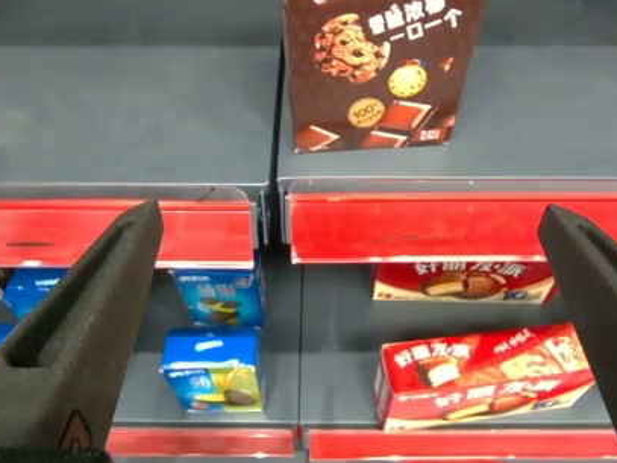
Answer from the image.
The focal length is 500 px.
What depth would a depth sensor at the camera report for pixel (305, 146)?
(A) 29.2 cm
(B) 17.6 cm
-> A
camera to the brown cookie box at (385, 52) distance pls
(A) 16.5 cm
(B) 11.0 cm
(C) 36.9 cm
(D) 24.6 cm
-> D
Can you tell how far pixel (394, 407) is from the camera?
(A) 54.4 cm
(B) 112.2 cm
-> A
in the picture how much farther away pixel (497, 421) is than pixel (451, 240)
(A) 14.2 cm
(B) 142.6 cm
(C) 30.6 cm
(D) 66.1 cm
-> C
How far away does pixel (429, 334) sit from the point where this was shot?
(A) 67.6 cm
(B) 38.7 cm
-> A
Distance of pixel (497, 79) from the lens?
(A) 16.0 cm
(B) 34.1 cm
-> B
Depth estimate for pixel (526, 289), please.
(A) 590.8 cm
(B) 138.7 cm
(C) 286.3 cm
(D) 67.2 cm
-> D
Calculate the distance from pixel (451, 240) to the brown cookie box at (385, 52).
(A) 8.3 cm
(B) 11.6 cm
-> B
